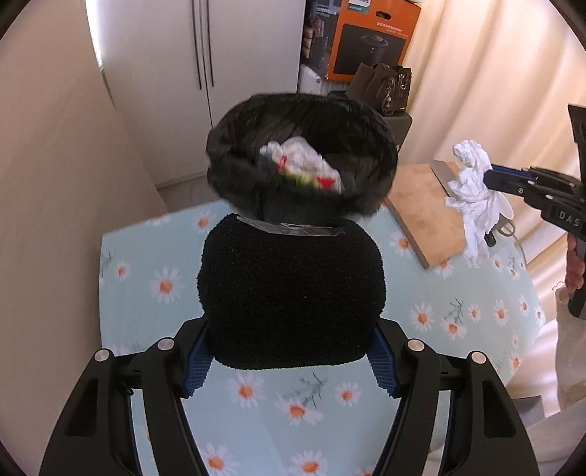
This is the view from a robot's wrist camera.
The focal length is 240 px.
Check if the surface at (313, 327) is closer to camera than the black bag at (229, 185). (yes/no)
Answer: Yes
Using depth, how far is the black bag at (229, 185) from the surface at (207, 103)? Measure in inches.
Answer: Roughly 43.6 in
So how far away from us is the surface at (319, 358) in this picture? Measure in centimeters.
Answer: Roughly 9.2 cm
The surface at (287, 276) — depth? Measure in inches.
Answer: Roughly 3.4 in
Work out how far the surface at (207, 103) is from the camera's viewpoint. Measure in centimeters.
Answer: Roughly 103.2 cm
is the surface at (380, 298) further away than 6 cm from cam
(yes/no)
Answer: Yes
